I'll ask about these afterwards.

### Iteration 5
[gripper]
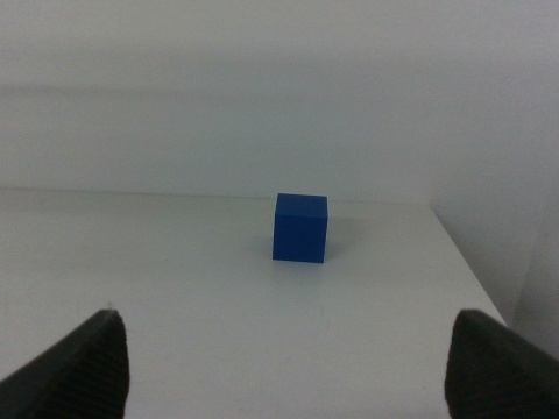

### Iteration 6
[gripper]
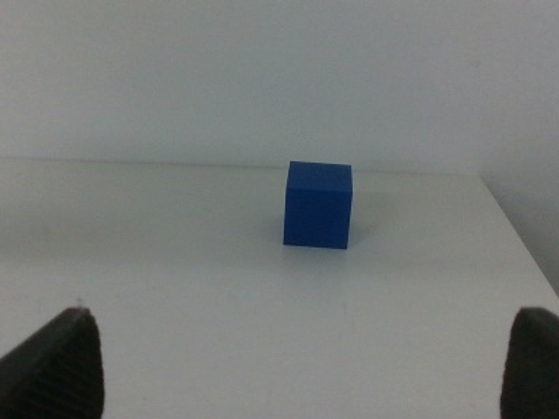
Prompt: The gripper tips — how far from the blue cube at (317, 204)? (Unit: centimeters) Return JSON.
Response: {"estimate_cm": 38.1}

